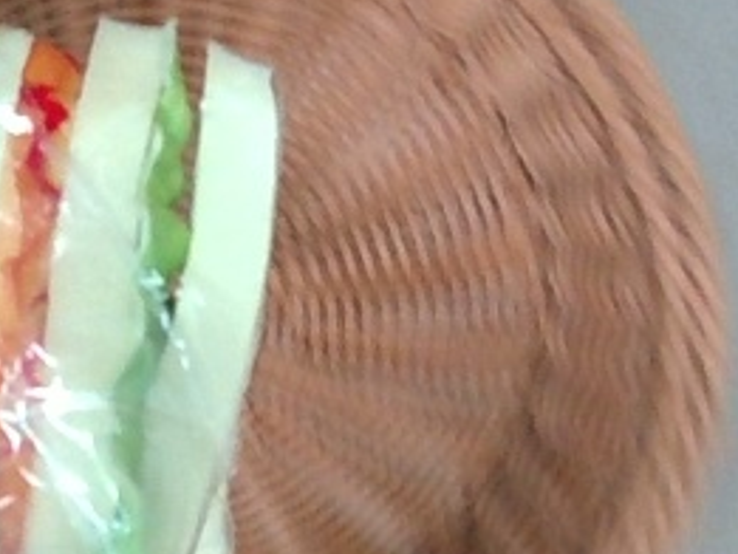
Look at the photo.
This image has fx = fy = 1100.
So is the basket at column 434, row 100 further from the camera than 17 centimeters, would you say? Yep.
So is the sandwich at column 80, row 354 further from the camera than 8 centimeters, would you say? Yep.
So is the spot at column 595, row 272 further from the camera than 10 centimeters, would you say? Yep.
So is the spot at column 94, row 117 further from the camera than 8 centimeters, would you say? Yep.
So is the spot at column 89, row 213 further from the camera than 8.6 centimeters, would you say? Yep.
